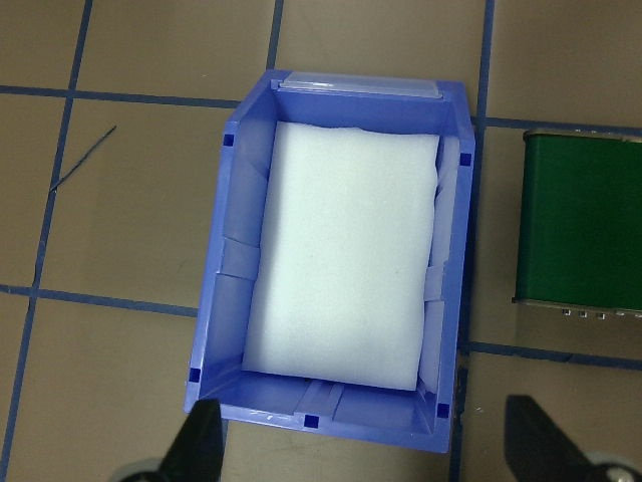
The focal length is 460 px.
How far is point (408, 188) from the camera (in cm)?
47.1
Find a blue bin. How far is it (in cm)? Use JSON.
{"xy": [393, 105], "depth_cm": 45.8}
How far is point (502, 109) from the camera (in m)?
0.501
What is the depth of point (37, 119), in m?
0.562
